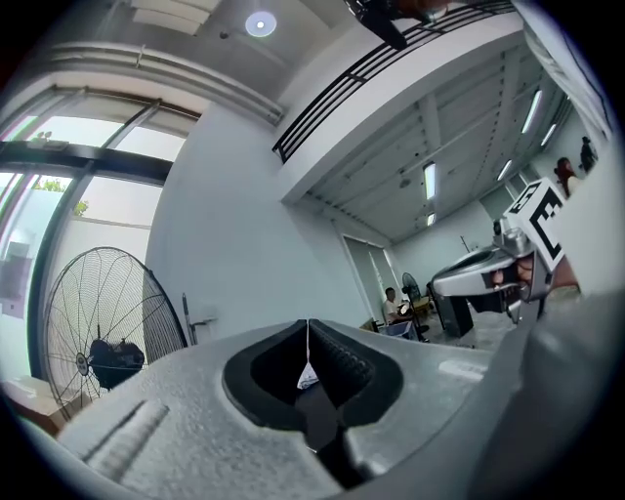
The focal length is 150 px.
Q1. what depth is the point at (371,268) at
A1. Maybe 333.3 centimeters.

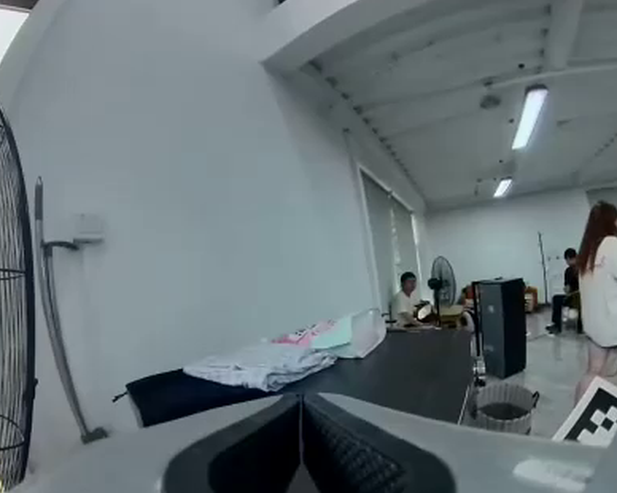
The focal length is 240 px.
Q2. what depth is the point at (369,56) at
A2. Maybe 154.6 centimeters.

